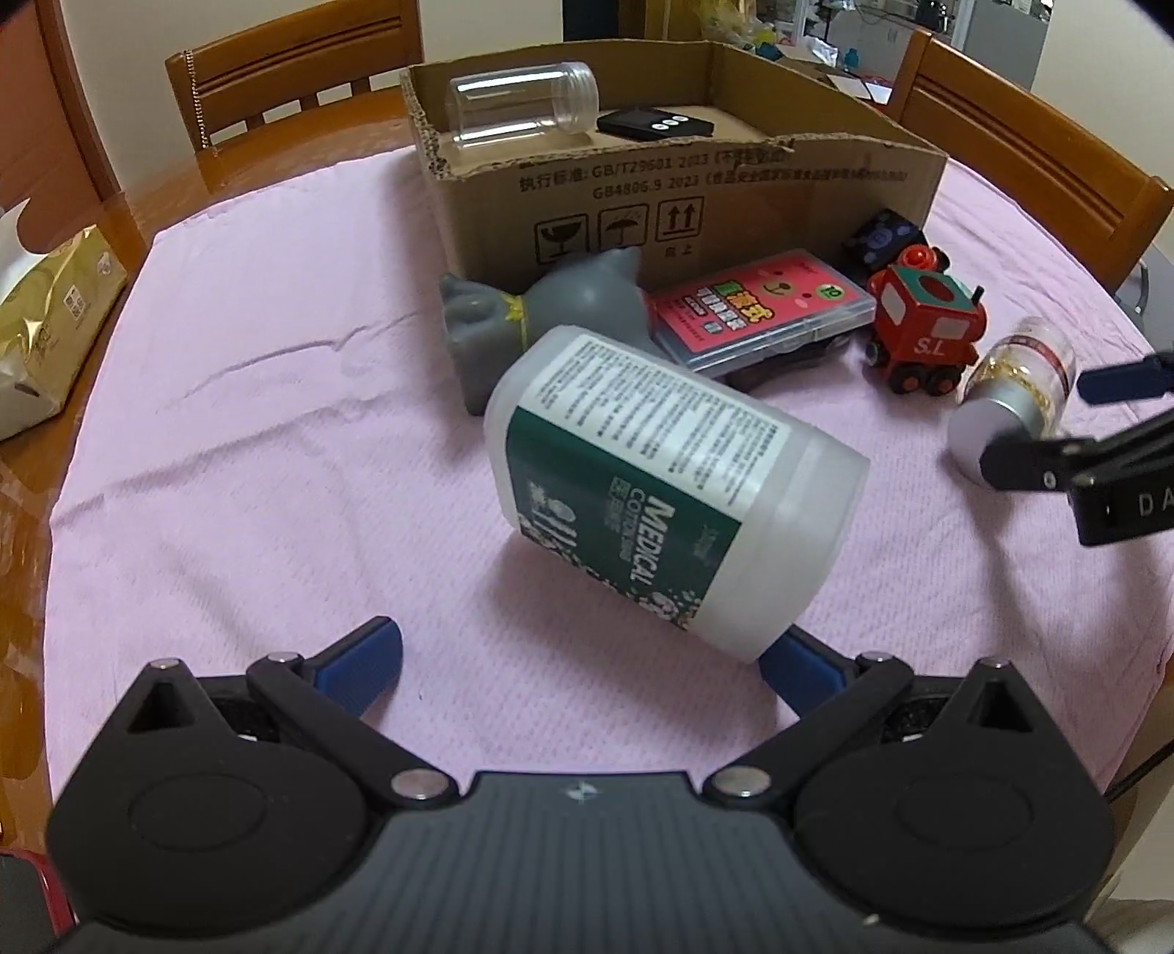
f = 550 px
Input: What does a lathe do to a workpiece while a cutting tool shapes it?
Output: It spins the workpiece.
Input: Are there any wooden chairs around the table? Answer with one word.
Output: Yes
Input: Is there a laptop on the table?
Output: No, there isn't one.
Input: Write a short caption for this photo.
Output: Robot gripper near a tilted container on a tabletop
Input: width check, the white tub located at 661,478 vs 13 centimeters: is it wider
Answer yes or no.
Output: No.
